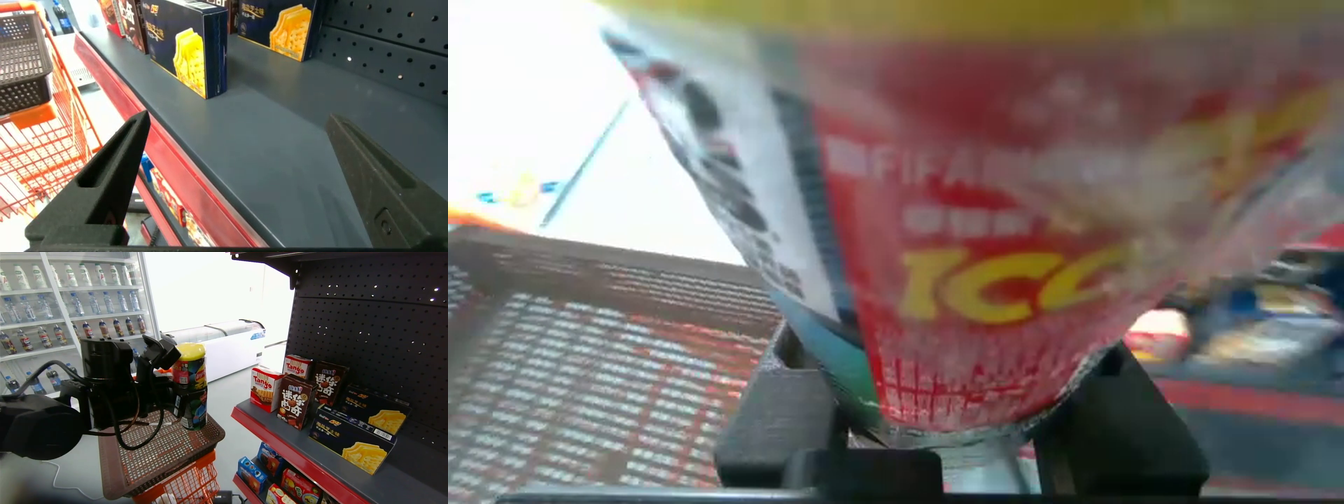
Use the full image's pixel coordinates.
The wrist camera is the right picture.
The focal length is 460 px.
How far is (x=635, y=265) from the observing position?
0.422 meters

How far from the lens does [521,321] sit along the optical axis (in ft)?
1.564

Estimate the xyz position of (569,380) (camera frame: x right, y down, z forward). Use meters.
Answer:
(-0.321, 0.119, 0.448)

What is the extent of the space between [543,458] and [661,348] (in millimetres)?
136

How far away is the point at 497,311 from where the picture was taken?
48.2 cm

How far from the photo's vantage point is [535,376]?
452 mm

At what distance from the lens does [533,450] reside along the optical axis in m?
0.421

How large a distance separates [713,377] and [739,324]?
56 millimetres

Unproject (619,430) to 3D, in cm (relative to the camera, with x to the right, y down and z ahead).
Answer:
(-25.7, 16.0, 42.4)

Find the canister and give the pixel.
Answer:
(980, 266)

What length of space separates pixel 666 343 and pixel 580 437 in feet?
0.362

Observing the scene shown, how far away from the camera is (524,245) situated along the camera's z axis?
435 millimetres

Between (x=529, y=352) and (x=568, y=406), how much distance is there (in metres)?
0.079

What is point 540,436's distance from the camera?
427mm

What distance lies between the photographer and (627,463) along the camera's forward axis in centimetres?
41.1
